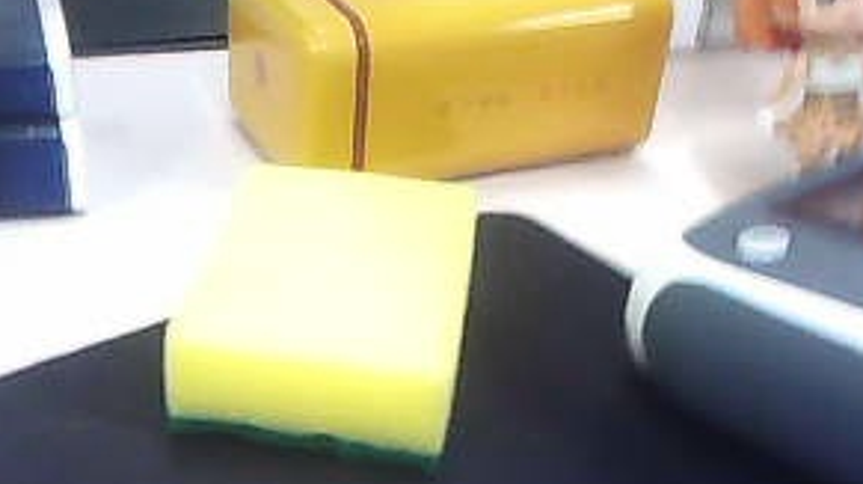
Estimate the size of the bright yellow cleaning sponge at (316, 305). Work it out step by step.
Real size: about 6.8 cm
Endpoints: (198, 287), (462, 327)
Size in the image = sqrt((462 - 198)^2 + (327 - 287)^2) = 267 px
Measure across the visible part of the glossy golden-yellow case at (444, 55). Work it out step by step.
Real size: about 15.5 cm
Endpoints: (229, 79), (668, 32)
Size in the image = sqrt((668 - 229)^2 + (79 - 32)^2) = 442 px
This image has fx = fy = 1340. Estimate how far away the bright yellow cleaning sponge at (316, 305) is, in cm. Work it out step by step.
Depth = focal length * real size / size in the image = 1340 * 6.8 / 267 = 34.1 cm
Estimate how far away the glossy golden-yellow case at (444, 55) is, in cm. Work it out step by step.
Depth = focal length * real size / size in the image = 1340 * 15.5 / 442 = 47.0 cm
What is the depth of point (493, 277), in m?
0.415
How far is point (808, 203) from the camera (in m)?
0.367
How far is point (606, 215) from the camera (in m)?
0.457
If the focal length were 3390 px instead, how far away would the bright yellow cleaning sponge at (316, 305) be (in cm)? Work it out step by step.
Depth = focal length * real size / size in the image = 3390 * 6.8 / 267 = 86.3 cm
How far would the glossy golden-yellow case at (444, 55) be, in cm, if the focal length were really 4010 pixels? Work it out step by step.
Depth = focal length * real size / size in the image = 4010 * 15.5 / 442 = 140.6 cm
